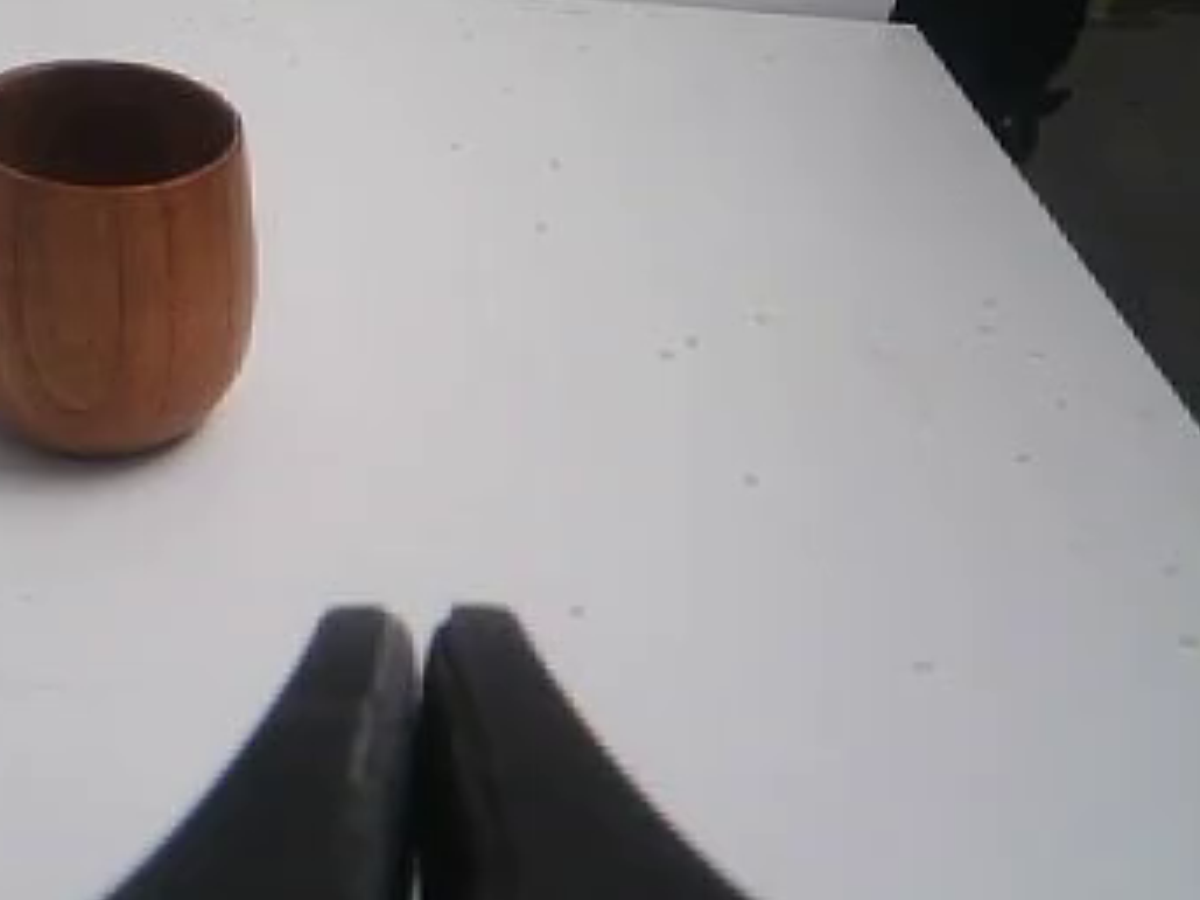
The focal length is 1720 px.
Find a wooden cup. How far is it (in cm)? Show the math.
Pixel: (50, 341)
Edges: (97, 61), (97, 453)
Span in the image = 453 - 61 = 392 px
True span ≈ 9.7 cm
Distance from the camera = focal length × true span / span in the image = 1720 × 9.7 / 392 = 42.6 cm
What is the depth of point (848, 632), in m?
0.407
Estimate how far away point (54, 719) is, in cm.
35.4
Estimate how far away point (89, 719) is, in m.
0.355
